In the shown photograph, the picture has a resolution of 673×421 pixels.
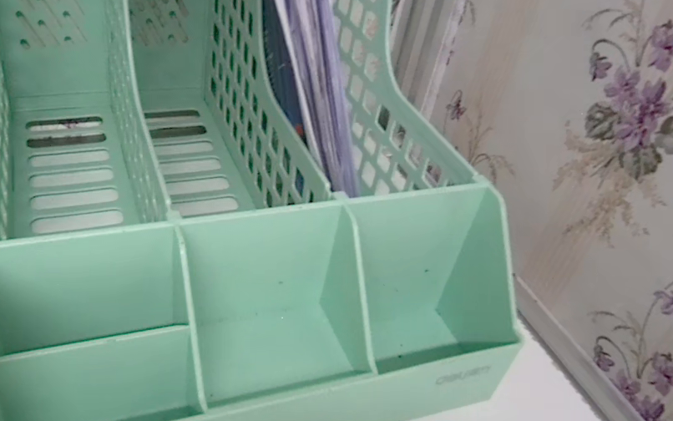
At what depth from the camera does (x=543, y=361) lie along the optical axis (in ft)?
1.162

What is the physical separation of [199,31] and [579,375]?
377 mm

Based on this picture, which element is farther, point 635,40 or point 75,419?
point 635,40

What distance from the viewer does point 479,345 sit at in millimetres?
323

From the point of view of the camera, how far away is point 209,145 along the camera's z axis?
45.5cm

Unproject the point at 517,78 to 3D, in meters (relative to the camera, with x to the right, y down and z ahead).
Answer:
(0.139, -0.095, 0.488)

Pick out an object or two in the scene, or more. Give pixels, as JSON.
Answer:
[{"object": "mint-green file organiser", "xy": [106, 333]}]

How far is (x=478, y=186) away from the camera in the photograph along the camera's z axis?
309 millimetres

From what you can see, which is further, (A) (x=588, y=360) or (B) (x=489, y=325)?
(A) (x=588, y=360)

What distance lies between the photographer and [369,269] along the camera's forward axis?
1.005ft

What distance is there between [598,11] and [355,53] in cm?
16.2

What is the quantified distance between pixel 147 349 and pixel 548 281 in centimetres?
34.6

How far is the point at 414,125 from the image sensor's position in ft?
1.185

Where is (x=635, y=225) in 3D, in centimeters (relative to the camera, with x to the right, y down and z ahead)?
(19.3, 1.2, 40.7)

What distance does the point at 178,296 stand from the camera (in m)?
0.245

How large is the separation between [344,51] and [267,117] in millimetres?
105

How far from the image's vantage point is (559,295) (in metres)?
0.463

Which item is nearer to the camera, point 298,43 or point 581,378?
point 298,43
